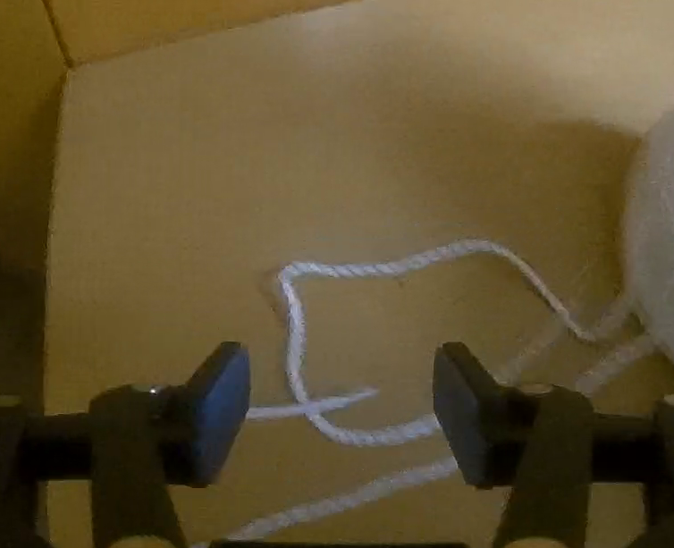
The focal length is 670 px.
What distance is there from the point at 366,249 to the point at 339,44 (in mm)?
184

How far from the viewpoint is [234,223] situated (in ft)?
1.125

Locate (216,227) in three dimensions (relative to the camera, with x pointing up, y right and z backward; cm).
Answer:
(2.3, -6.1, -34.2)

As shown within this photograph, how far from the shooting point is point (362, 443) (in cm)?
26.2

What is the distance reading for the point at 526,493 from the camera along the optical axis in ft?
0.243

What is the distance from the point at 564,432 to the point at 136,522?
57 millimetres

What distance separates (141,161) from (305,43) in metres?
0.148

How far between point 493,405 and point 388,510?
0.503ft

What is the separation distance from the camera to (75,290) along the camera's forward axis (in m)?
0.318

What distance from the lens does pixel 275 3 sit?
0.491 m

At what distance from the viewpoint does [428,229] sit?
335mm

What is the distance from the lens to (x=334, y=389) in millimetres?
279

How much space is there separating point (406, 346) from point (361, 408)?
3.6 centimetres

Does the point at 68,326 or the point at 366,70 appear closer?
the point at 68,326

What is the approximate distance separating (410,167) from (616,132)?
0.128m

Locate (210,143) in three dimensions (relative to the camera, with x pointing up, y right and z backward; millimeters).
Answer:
(75, -74, -384)

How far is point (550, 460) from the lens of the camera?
0.081m

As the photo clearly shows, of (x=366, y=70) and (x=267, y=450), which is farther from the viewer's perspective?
(x=366, y=70)

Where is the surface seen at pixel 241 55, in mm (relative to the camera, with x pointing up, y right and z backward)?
(147, -65, -439)

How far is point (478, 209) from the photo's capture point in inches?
13.48
